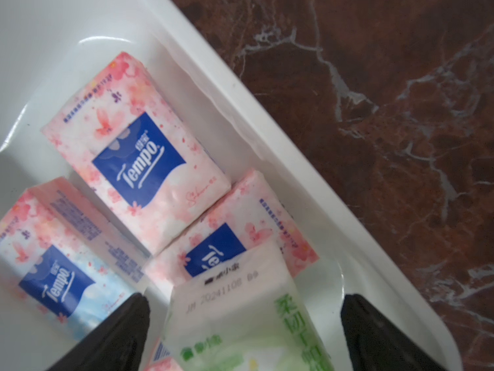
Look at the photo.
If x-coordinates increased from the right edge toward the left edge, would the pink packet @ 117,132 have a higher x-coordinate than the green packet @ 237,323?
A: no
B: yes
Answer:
B
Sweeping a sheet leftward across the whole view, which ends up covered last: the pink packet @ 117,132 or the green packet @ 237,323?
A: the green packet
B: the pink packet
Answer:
B
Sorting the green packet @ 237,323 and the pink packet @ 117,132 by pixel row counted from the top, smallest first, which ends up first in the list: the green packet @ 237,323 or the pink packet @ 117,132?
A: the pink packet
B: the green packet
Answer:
A
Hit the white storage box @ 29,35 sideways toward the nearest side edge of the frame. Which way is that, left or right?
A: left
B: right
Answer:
A
